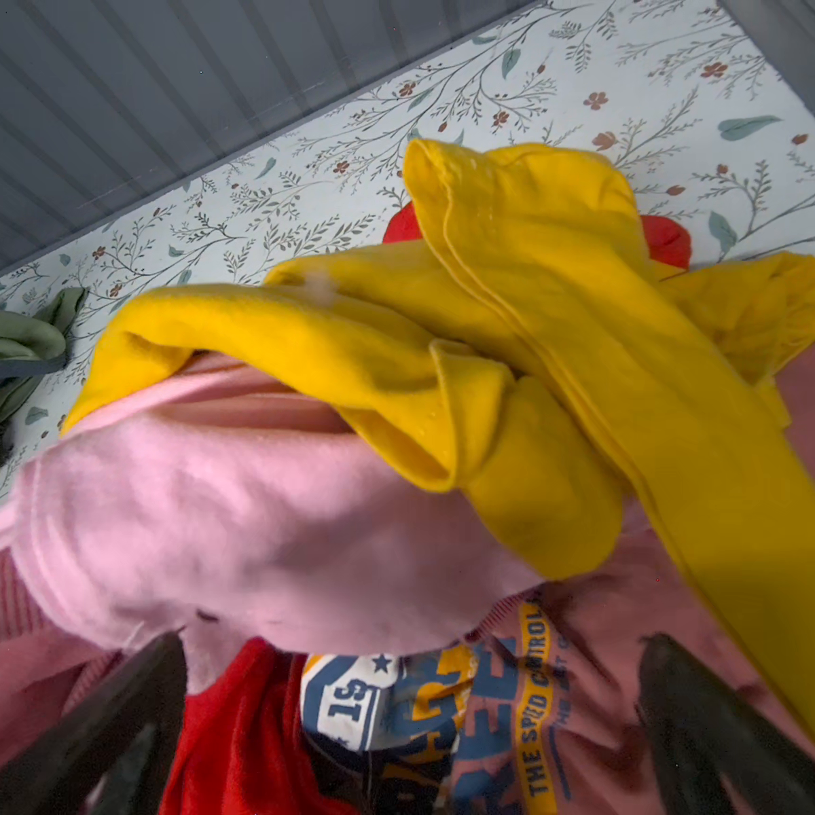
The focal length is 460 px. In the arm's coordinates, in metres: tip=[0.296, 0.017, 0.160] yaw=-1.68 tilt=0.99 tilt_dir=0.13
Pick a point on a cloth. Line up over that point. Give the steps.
Cloth: pixel (521, 261)
Going straight down, the gripper lands at: (502, 654)
Gap right in the picture: about 0.032 m
Gap up in the picture: about 0.107 m
Picture right, in the arm's axes = (cos(yaw), sin(yaw)) = (cos(-1.68), sin(-1.68)) = (-0.109, -0.994)
Picture up, in the arm's axes = (-sin(yaw), cos(yaw)) = (0.994, -0.109)
Move = gap right * picture right + gap up * picture up = 0.032 * (-0.109, -0.994) + 0.107 * (0.994, -0.109) = (0.103, -0.043) m
Target = tip + move = (0.296, 0.017) + (0.103, -0.043) = (0.399, -0.026) m
Distance to move = sqrt(0.103^2 + (-0.043)^2) = 0.112 m
Lined up before moving (within 0.02 m)? 0.112 >= 0.02, so no
